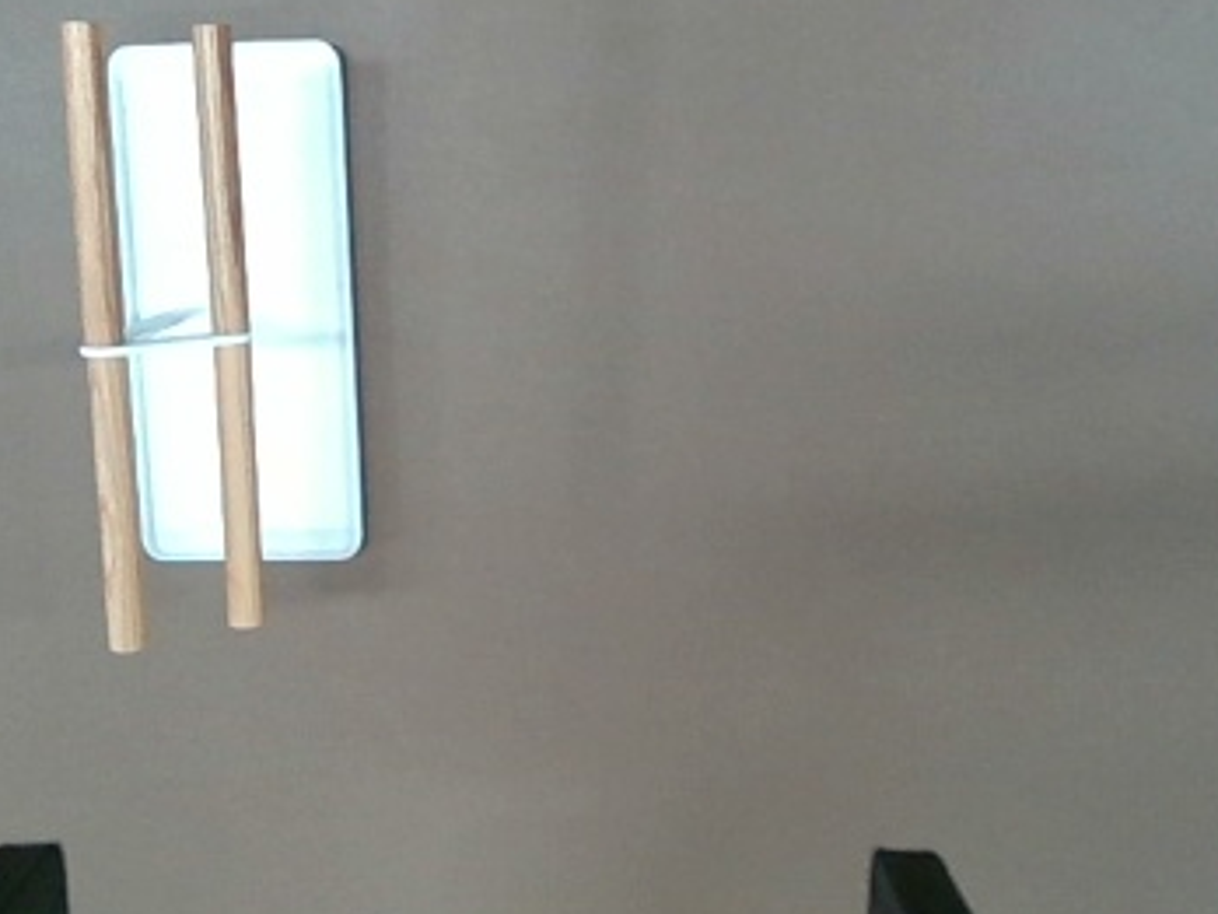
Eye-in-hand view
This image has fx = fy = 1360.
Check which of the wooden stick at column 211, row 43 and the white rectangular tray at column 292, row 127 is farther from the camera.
My answer is the white rectangular tray.

